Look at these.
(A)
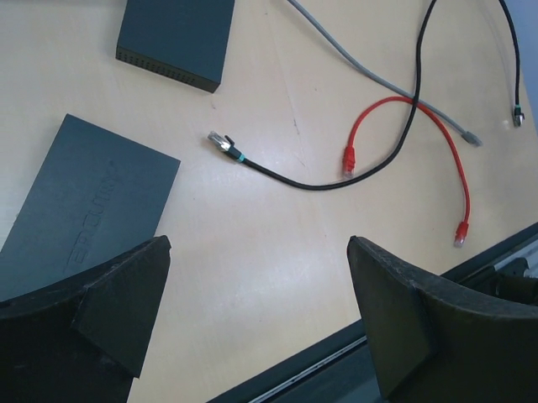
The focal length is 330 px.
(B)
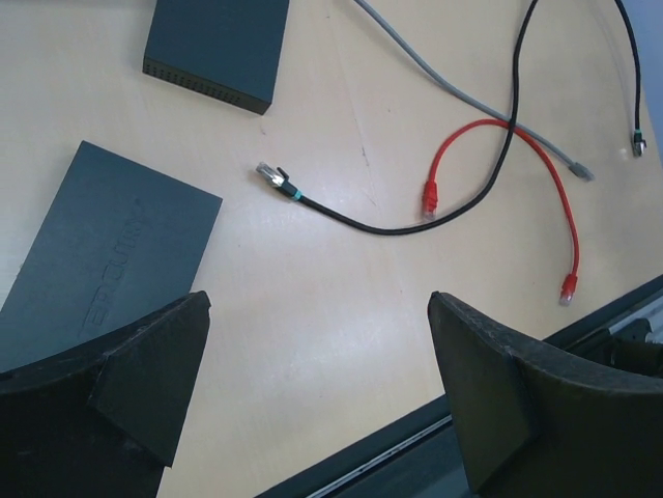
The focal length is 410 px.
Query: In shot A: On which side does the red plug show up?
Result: Right.
